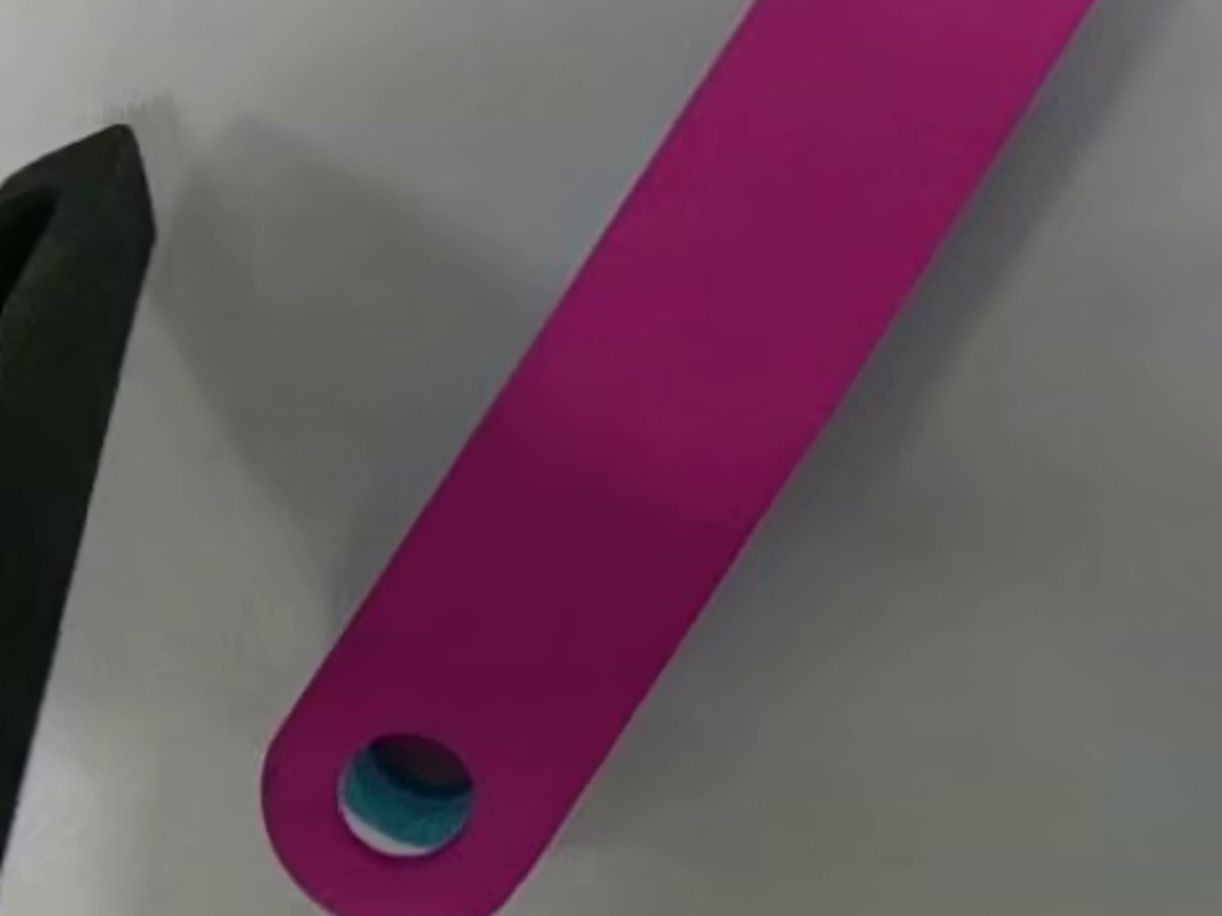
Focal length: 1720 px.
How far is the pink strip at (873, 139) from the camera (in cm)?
11.5
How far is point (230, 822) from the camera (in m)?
0.130
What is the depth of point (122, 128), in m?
0.130
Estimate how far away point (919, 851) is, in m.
0.129
